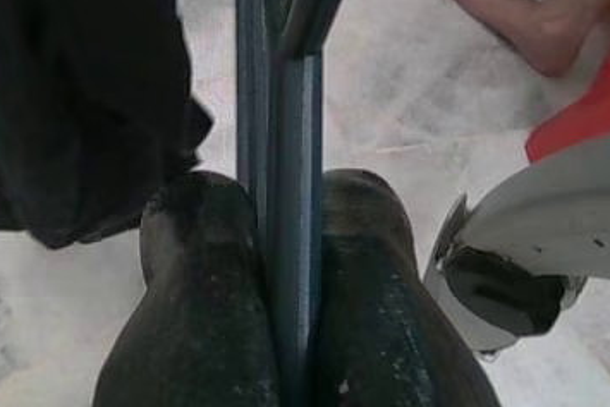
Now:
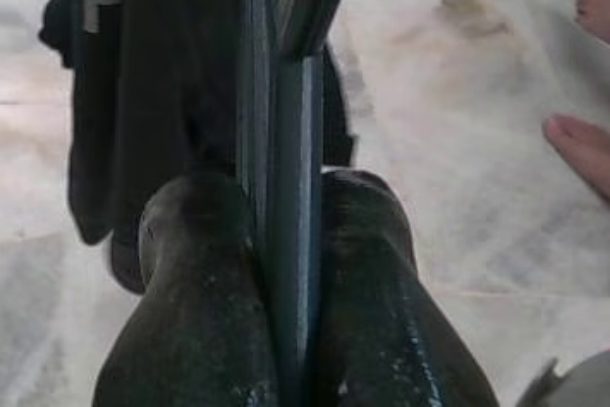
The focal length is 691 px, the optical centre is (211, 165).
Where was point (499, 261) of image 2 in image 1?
[409, 115]
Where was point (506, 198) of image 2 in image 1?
[408, 52]
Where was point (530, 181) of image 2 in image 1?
[429, 31]
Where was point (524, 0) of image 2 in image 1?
out of view
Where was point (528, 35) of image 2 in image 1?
out of view
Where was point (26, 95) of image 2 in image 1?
out of view
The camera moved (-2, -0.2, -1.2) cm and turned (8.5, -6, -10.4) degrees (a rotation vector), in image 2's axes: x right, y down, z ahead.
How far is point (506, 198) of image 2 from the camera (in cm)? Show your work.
Same point in image 1: (408, 52)
Lens distortion: small
Corrected for the turn = (408, 52) rotated by (-8.5, 6, 10.4) degrees = (495, 198)
Disparity in x = 495 − 506 = -11 px
Pixels from centre = 495 − 211 = 284 px
Depth = (focal length × move right − pixels from centre × move ahead) ÷ disparity = (691 × (-2) − 284 × (-1.2)) ÷ (-11) = (-1382 − (-340.8)) ÷ (-11) = -1041.2 ÷ (-11) = 94.7 cm
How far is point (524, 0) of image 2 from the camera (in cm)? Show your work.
Same point in image 1: out of view, so can't triangulate
Depth ≈ 114.2 cm
